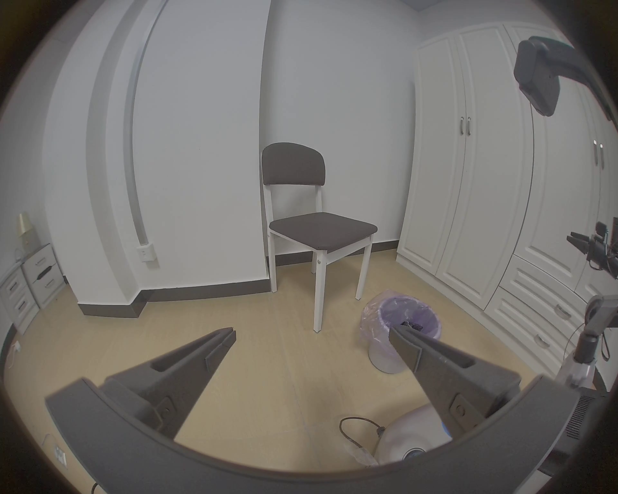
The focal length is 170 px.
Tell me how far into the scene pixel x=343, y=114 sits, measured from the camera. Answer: 0.925 meters.
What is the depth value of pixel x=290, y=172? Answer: 0.752 meters.
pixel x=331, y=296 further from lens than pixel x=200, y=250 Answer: Yes.
